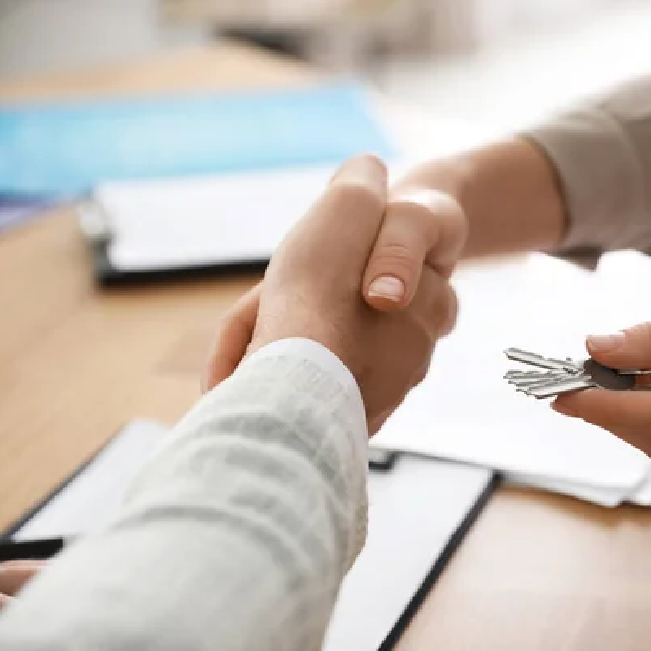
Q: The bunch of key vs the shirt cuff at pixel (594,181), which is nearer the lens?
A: The bunch of key is closest.
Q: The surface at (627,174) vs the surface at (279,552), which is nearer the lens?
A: The surface at (279,552) is closest.
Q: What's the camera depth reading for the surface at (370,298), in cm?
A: 85.4cm, roughly.
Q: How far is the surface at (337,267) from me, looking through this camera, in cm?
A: The depth is 87.1cm.
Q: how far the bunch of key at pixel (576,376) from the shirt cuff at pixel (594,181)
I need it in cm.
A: The distance is about 30.2cm.
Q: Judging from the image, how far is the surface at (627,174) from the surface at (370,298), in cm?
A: ~27.0cm
